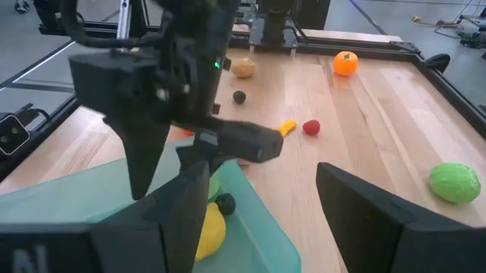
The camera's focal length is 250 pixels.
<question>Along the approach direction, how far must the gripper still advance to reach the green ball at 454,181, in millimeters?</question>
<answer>That'd be 166 millimeters.</answer>
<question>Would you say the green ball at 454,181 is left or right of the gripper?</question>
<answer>Should be right.</answer>
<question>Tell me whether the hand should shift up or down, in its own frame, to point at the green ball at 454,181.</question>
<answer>It's down.</answer>
